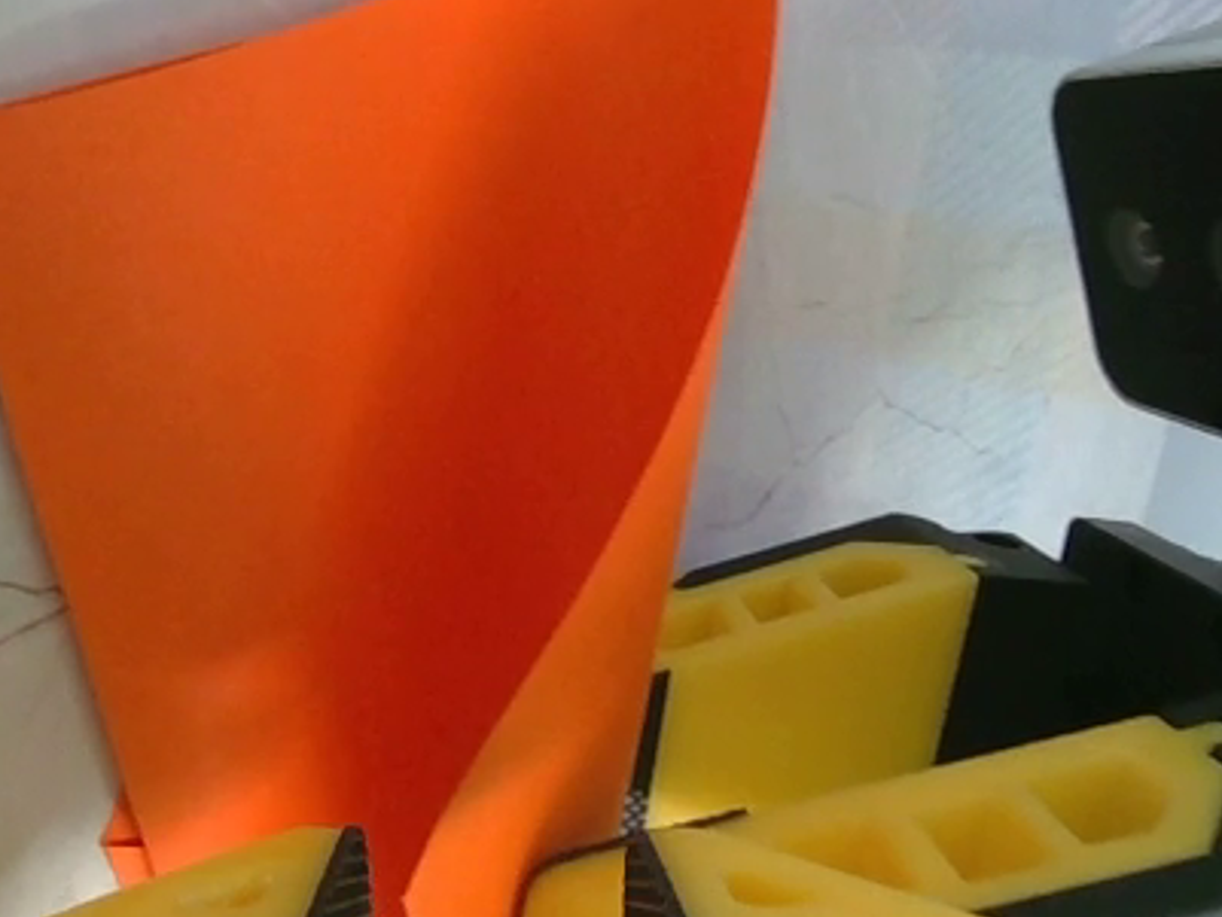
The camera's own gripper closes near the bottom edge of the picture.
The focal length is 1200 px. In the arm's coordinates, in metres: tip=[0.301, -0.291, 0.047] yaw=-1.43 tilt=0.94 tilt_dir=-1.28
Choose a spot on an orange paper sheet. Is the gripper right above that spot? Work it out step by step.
Orange paper sheet: at (342, 297)
Spot straight below the gripper: (271, 778)
Gap right in the picture ~ 0.012 m
Gap up in the picture ~ 0.041 m
Picture right, in the arm's axes = (cos(yaw), sin(yaw)) = (cos(-1.43), sin(-1.43)) = (0.140, -0.990)
Picture up, in the arm's axes = (-sin(yaw), cos(yaw)) = (0.990, 0.140)
Move = gap right * picture right + gap up * picture up = 0.012 * (0.140, -0.990) + 0.041 * (0.990, 0.140) = (0.042, -0.006) m
Goal = tip + move = (0.301, -0.291) + (0.042, -0.006) = (0.343, -0.297) m
Distance to move = sqrt(0.042**2 + (-0.006)**2) = 0.042 m
Lined up (within 0.02 m)? 0.042 >= 0.02, so no
